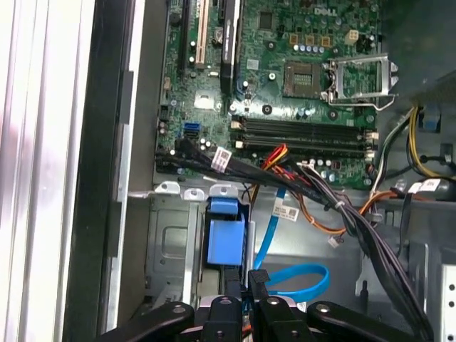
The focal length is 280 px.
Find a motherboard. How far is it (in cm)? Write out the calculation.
Location: (263, 74)
Opposite edges: (163, 74), (382, 96)
Span in the image = √((382 − 163)² + (96 − 74)²) = 220 px
Physical span ≈ 23.8 cm
Depth = focal length × physical span ÷ span in the image = 280 × 23.8 ÷ 220 = 30.3 cm
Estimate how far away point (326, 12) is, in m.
0.324
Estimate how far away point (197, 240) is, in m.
0.174
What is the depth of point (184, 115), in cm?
31.2
